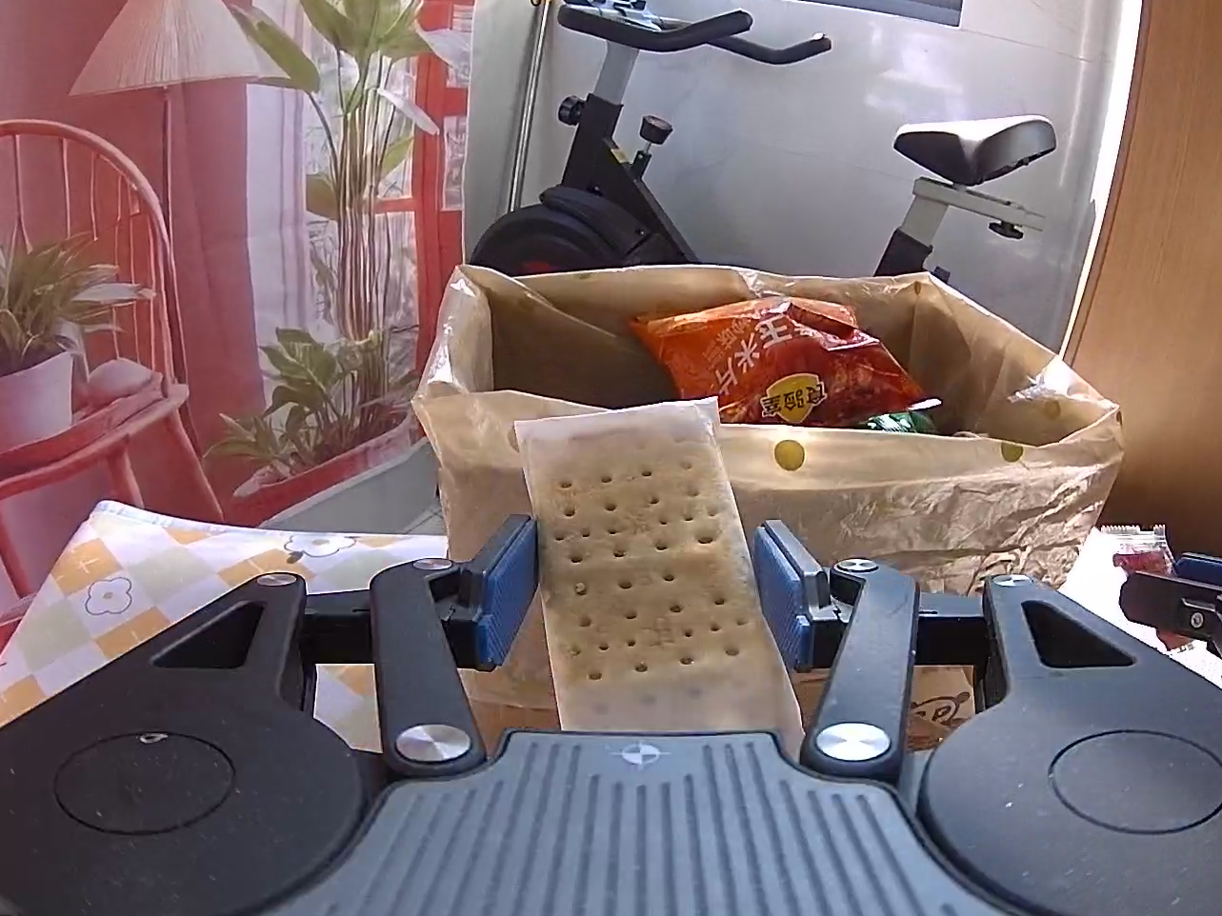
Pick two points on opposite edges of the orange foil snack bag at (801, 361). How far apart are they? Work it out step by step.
Physical size ≈ 13.2 cm
Opposite edges: (650, 355), (902, 366)
Size in the image = √((902 - 650)² + (366 - 355)²) = 252 px
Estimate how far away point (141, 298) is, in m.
0.642
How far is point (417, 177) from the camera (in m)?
0.973
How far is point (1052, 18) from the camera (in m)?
0.976
